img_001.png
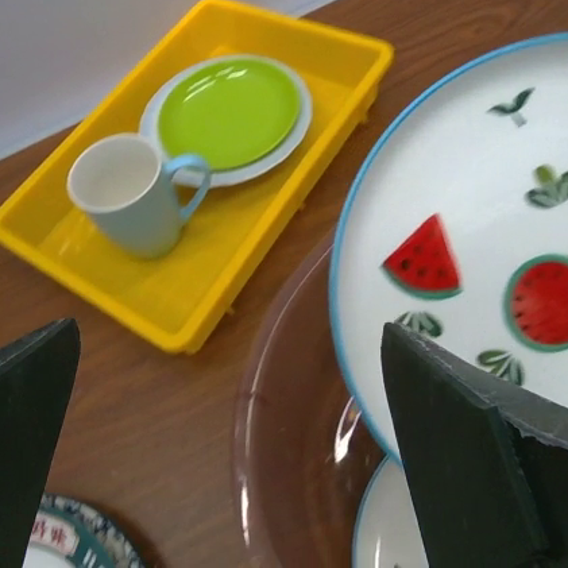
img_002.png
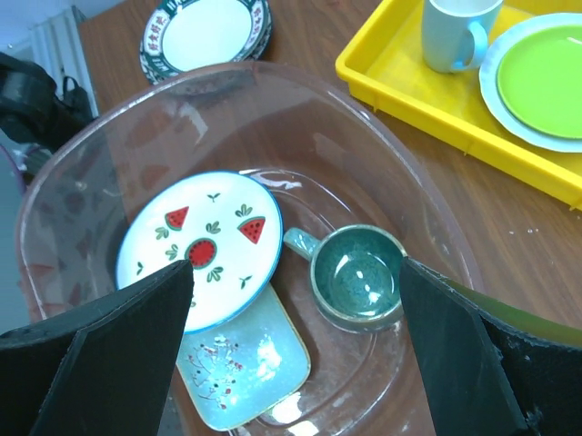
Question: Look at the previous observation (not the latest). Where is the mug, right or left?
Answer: left

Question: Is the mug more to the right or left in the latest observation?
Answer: right

